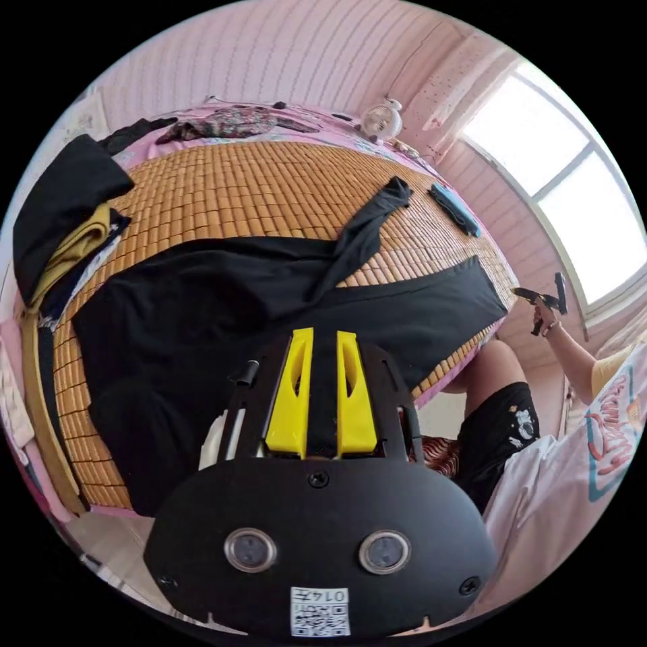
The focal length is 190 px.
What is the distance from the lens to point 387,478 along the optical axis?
0.149 feet

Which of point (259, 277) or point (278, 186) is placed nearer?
point (259, 277)

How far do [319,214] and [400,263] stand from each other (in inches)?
8.67

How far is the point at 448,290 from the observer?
0.436m

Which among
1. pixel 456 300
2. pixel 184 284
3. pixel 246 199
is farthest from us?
pixel 456 300

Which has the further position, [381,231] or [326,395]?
[381,231]

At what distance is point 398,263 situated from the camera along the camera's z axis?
1.341 ft

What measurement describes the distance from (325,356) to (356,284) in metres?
0.152

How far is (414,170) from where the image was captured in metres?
0.794

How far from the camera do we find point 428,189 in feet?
2.369

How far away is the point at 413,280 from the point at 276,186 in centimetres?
40.2

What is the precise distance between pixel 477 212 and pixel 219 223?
2.099m

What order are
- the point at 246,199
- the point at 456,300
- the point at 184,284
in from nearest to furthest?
the point at 184,284 → the point at 246,199 → the point at 456,300

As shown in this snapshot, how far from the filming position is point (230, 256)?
0.277 metres

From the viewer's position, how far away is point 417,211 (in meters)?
0.556

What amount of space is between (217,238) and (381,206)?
420 mm

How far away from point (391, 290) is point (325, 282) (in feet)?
0.472

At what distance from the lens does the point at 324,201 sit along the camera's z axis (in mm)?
411

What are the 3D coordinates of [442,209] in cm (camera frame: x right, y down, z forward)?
(53.1, -54.5, 66.5)

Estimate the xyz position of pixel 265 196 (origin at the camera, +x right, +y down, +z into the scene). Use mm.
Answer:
(-138, -301, 354)

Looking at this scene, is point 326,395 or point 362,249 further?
point 362,249

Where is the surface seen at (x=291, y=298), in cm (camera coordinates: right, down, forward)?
(-5.3, -4.8, 28.7)

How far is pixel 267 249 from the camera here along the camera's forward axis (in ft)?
0.991
